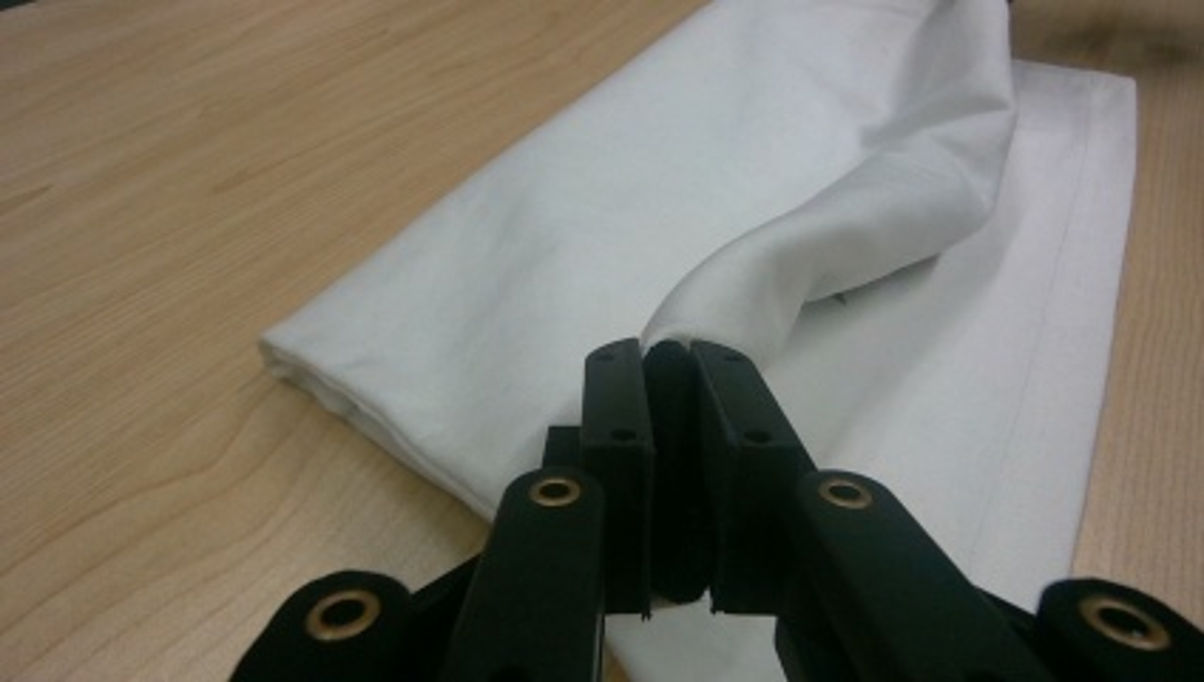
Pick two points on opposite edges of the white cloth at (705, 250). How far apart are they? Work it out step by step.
Actual span ≈ 22.9 cm
Opposite edges: (435, 205), (1110, 319)
Span in the image = √((1110 − 435)² + (319 − 205)²) = 685 px
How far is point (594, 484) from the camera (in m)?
0.071
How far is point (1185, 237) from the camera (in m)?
0.226
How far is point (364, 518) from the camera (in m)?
0.149
